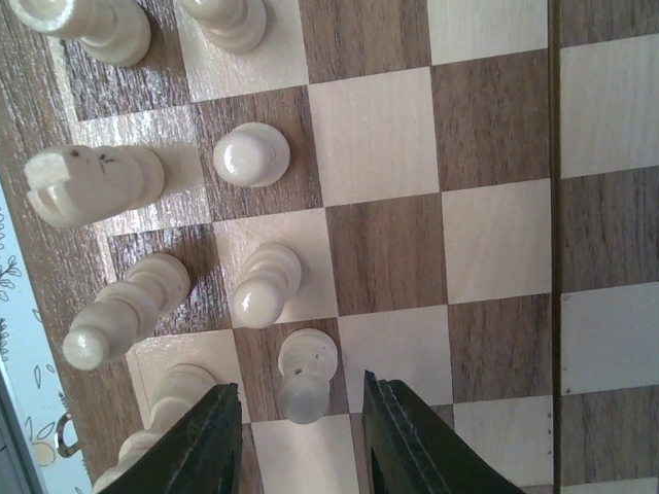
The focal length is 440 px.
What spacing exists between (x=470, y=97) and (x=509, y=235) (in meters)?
0.04

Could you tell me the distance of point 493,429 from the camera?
0.13 m

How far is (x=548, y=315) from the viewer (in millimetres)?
122

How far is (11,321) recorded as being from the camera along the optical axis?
0.15m

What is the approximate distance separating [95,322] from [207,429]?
32 millimetres

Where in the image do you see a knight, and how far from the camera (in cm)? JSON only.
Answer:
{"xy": [91, 185], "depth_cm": 8.3}

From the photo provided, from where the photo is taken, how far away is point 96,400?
0.13 m

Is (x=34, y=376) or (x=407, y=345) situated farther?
(x=34, y=376)

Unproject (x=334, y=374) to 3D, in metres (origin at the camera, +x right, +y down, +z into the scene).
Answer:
(0.001, 0.034, 0.118)

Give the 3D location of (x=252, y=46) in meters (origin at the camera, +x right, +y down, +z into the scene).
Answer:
(-0.018, -0.048, 0.105)

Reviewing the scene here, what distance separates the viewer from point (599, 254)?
119 mm

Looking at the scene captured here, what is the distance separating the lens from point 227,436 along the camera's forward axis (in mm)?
80

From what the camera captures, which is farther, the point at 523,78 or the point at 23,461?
the point at 23,461

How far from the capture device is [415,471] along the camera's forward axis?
6.3 cm

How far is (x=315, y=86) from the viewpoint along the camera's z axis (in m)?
0.11

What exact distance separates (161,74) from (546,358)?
0.13 meters

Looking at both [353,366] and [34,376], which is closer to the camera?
[353,366]
